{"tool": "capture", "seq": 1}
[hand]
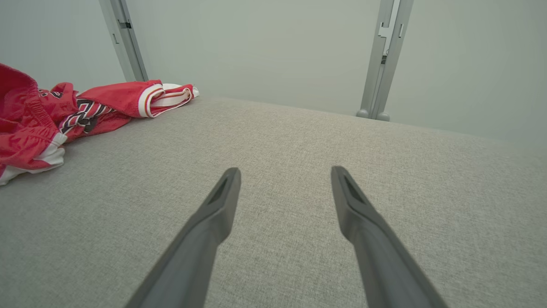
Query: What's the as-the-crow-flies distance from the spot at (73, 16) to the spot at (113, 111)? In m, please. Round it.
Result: 0.63 meters
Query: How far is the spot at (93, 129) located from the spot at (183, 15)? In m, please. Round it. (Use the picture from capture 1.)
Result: 0.67 meters
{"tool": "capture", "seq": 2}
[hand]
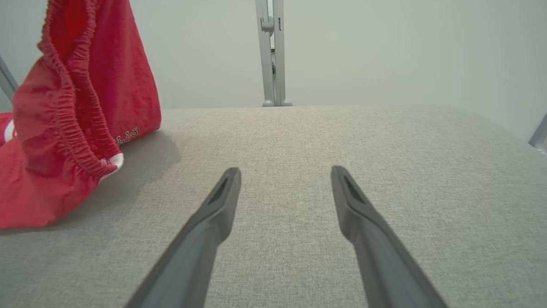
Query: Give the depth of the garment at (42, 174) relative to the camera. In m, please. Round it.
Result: 0.20 meters
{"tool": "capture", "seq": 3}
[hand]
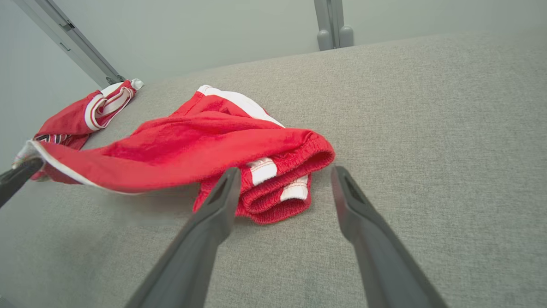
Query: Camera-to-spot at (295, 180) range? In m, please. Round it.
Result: 0.21 meters
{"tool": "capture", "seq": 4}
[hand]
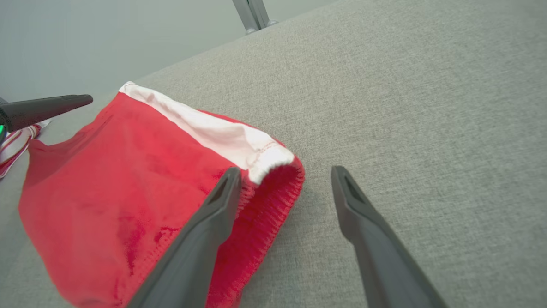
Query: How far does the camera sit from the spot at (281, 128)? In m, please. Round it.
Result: 0.18 meters
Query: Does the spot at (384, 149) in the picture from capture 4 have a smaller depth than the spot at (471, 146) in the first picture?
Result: yep
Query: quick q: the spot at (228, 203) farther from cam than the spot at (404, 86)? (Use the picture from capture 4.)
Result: nope
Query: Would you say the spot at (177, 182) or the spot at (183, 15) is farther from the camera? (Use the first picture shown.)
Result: the spot at (183, 15)
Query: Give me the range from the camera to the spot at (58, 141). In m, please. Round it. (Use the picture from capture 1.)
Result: 0.30 meters
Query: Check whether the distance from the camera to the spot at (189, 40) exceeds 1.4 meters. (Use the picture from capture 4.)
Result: nope
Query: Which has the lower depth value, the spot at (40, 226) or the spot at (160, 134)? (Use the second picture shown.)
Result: the spot at (40, 226)
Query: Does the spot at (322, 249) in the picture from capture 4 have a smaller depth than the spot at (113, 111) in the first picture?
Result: yep
